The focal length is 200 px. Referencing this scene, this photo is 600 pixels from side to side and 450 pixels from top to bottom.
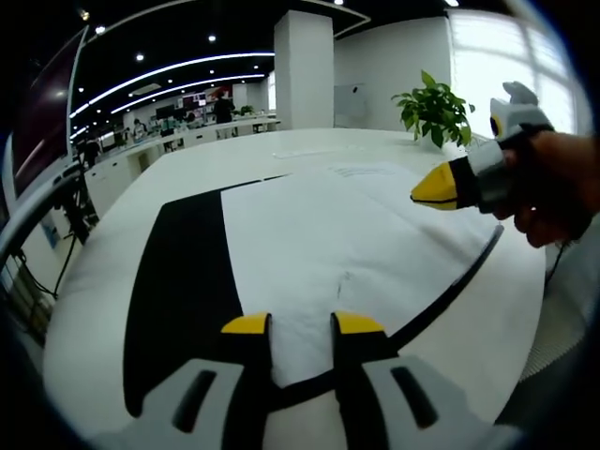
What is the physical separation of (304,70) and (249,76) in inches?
178.96

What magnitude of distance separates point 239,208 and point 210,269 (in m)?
0.108

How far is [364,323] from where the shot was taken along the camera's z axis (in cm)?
9.0

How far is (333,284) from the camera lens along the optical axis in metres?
0.141

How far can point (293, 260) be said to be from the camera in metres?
0.167

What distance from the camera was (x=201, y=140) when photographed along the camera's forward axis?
1.873 metres

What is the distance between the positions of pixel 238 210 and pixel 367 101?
3.460 m

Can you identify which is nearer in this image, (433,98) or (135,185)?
(135,185)

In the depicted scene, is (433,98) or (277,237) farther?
(433,98)

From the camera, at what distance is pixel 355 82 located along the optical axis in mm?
2809

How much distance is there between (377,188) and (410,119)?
0.723 m

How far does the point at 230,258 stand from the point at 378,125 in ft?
10.900

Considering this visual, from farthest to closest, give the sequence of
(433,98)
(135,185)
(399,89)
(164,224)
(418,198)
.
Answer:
(399,89) → (433,98) → (135,185) → (164,224) → (418,198)

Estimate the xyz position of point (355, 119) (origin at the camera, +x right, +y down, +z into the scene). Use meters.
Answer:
(0.970, -1.909, 3.131)

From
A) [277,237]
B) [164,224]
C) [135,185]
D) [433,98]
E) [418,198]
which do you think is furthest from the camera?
[433,98]

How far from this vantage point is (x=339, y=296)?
13.2 cm

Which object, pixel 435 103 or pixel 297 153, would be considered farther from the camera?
pixel 435 103

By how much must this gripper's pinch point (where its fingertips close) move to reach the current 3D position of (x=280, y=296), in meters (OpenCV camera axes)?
(-0.019, -0.007, 0.020)

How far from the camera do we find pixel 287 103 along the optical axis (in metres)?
2.450

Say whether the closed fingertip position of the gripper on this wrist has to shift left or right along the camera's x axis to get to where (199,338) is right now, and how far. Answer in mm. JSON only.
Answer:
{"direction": "left", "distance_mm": 74}

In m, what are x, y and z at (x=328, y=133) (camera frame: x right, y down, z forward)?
(0.125, -0.435, 0.868)

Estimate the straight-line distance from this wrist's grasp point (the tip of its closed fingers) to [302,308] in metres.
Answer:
0.011

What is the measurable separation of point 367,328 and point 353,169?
0.316 m

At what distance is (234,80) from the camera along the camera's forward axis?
514.7cm

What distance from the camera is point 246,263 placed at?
0.165 metres

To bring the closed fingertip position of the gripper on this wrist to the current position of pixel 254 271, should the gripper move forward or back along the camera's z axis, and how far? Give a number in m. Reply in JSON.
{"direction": "forward", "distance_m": 0.042}

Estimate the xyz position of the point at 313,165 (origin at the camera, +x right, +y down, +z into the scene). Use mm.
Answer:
(24, -126, 405)
